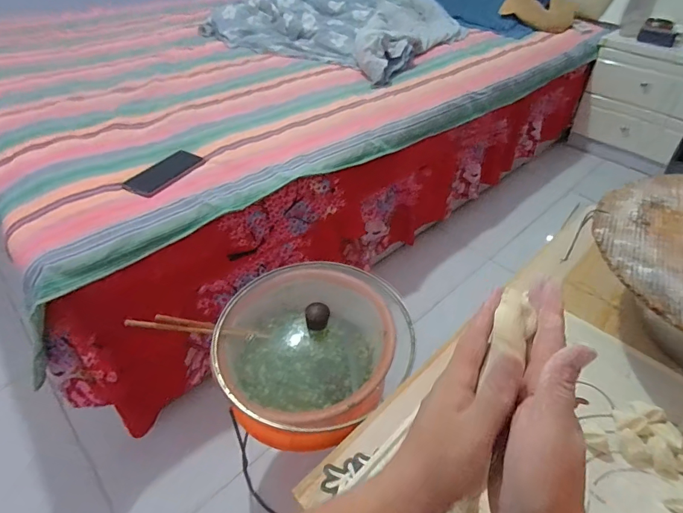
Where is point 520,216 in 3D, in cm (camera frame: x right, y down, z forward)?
(69.6, -15.6, 156.2)

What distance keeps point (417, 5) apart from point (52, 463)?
2.019m

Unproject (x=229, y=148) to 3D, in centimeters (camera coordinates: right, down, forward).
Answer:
(-26.5, -26.1, 102.2)

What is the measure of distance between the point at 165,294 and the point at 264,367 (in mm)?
290

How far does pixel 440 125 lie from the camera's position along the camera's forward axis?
3.946 feet

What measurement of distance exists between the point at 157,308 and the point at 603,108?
1955mm

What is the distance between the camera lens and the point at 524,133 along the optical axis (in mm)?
1633

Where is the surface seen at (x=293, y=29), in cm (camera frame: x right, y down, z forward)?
(-17.5, -84.2, 154.5)

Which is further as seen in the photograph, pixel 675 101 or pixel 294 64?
pixel 675 101

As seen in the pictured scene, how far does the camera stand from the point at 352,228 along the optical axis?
1.182 meters

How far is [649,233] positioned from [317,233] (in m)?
0.744

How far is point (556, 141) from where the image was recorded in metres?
1.991

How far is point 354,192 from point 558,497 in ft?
3.148

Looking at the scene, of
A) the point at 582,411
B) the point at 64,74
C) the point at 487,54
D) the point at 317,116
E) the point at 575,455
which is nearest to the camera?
the point at 575,455

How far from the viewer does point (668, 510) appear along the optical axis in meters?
0.378

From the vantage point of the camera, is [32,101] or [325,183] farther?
[32,101]

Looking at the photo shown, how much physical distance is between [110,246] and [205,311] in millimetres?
252

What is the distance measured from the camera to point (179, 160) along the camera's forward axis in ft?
3.219

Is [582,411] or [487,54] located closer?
[582,411]

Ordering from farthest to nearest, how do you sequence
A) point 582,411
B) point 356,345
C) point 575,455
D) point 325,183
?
point 325,183 → point 356,345 → point 582,411 → point 575,455

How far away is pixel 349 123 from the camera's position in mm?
1097

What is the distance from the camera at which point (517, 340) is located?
10.67 inches

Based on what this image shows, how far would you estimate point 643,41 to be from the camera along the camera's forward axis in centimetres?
161.1
